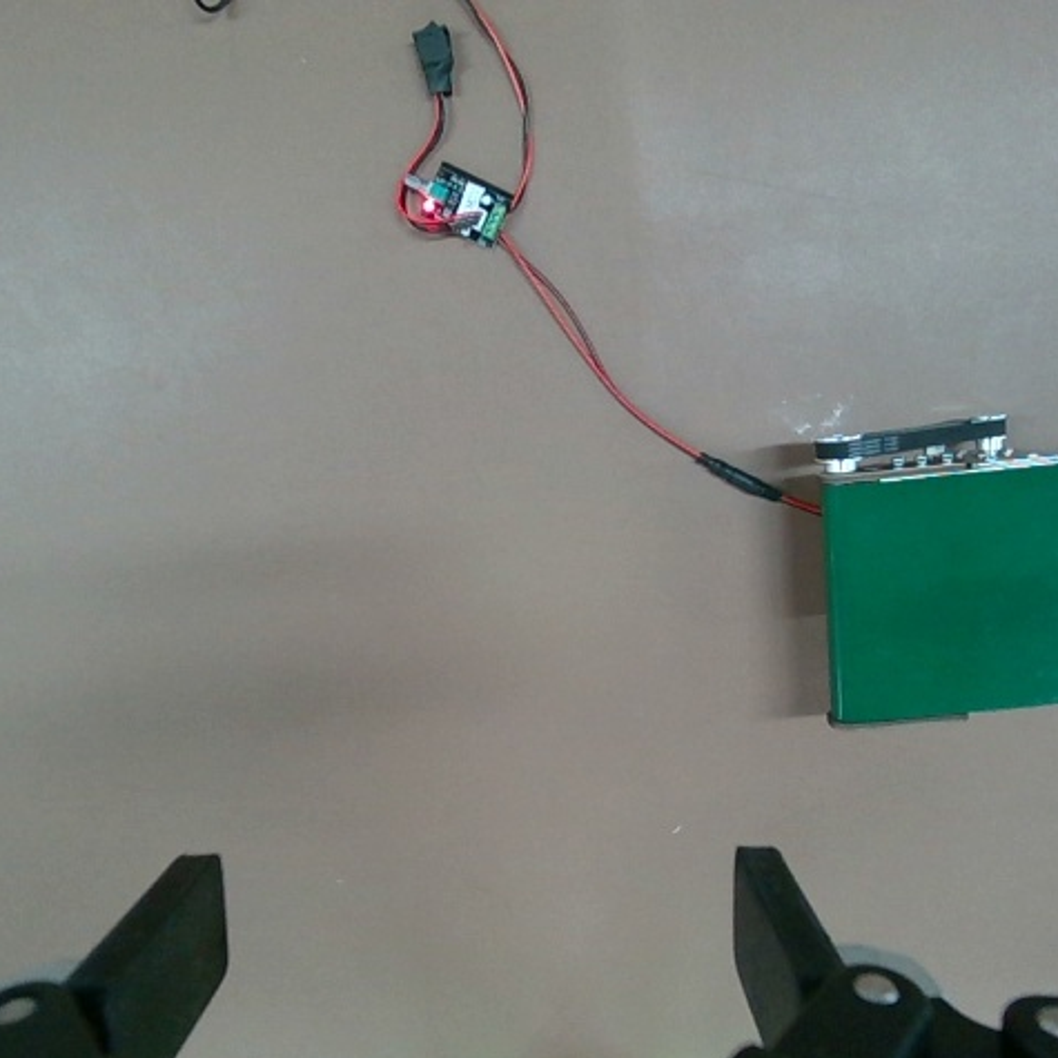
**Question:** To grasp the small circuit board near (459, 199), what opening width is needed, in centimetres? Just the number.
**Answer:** 3.3

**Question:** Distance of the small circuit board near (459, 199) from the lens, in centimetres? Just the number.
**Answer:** 52.8

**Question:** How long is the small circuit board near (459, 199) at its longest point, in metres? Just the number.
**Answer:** 0.050

